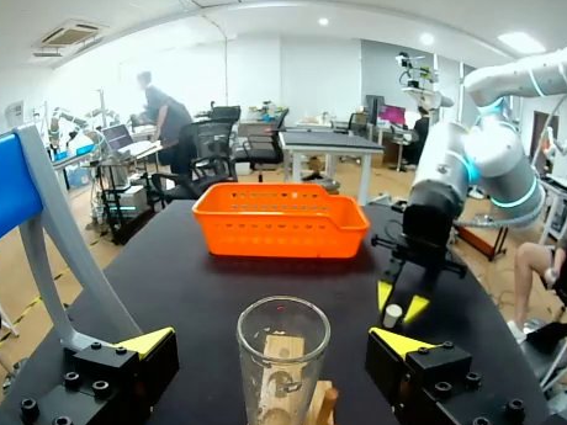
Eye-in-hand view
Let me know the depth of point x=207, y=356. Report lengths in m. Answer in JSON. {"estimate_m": 0.26}
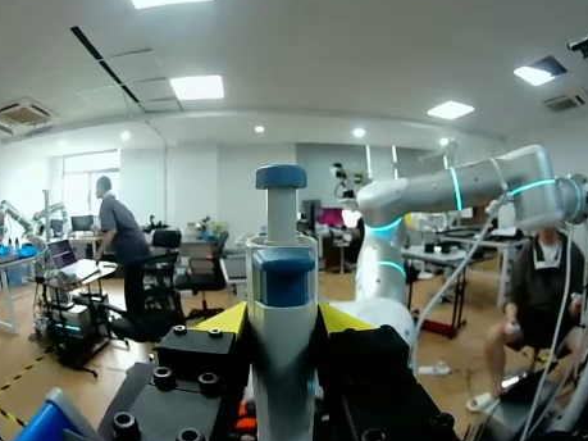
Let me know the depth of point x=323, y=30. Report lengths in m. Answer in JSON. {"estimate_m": 1.86}
